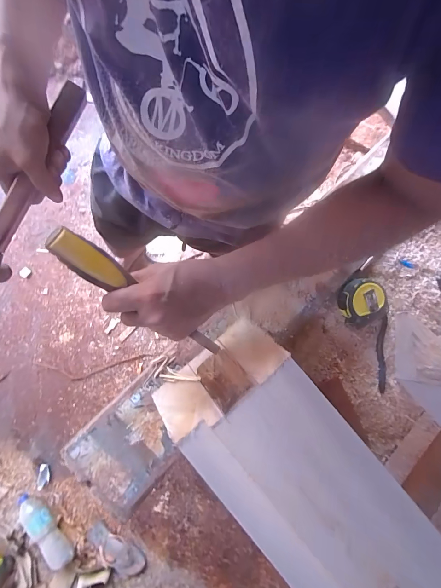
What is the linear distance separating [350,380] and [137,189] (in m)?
0.465

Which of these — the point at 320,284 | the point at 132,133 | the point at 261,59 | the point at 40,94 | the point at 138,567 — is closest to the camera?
the point at 261,59

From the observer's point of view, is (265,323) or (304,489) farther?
(265,323)

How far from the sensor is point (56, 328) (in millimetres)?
1205

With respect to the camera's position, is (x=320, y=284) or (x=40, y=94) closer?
(x=40, y=94)

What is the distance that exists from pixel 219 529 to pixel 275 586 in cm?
31.5

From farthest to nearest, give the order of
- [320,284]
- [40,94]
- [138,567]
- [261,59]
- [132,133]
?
[138,567]
[320,284]
[40,94]
[132,133]
[261,59]

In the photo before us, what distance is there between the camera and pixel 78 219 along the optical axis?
127.0cm

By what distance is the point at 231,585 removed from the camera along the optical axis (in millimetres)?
1152

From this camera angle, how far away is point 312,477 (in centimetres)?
35.6

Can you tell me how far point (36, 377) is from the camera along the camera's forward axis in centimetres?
117.8

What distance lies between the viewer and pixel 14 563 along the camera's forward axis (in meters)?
1.062

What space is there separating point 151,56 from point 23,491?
4.833 feet

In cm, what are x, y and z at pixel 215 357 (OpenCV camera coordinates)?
(-0.7, 8.9, 41.0)

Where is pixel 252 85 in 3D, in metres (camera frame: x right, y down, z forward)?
(0.021, -0.135, 0.189)

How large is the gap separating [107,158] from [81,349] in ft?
3.052

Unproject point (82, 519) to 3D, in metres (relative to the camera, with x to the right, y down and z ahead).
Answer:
(-0.532, 0.868, 1.125)

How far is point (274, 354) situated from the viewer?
376 mm

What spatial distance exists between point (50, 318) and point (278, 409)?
1.149m

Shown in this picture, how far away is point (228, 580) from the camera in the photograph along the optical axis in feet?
3.790

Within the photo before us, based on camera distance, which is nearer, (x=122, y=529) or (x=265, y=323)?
(x=265, y=323)

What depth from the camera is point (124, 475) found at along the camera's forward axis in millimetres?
397

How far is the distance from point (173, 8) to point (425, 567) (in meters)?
0.570
